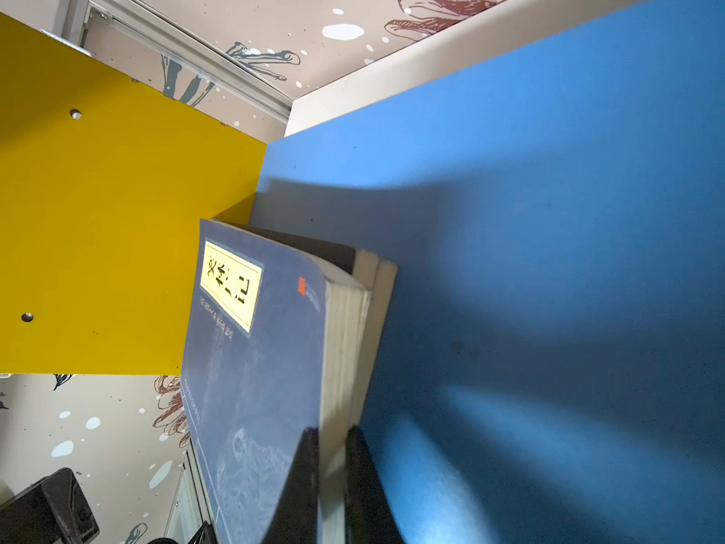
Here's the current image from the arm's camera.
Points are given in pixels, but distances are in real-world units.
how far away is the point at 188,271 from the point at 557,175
0.246 meters
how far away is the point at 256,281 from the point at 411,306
0.073 meters
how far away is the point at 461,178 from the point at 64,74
0.245 meters
